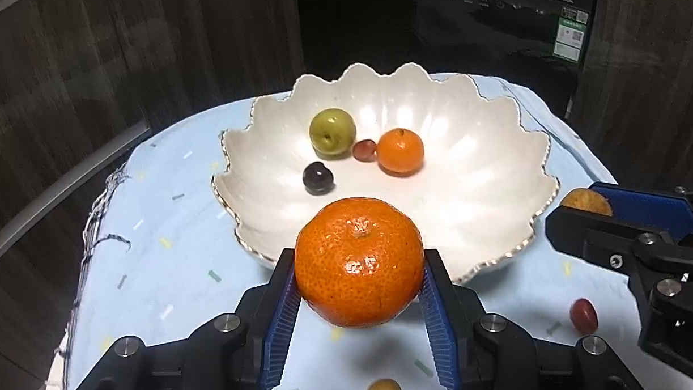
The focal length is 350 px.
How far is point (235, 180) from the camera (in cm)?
27.4
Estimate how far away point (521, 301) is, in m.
0.229
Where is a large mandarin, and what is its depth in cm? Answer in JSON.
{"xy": [359, 261], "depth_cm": 9.7}
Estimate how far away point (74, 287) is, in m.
0.491
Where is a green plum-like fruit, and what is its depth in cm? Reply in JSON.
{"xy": [332, 134], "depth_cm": 33.8}
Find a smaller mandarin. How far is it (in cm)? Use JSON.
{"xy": [400, 152], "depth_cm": 32.0}
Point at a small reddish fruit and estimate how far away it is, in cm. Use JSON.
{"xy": [364, 149], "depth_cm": 34.3}
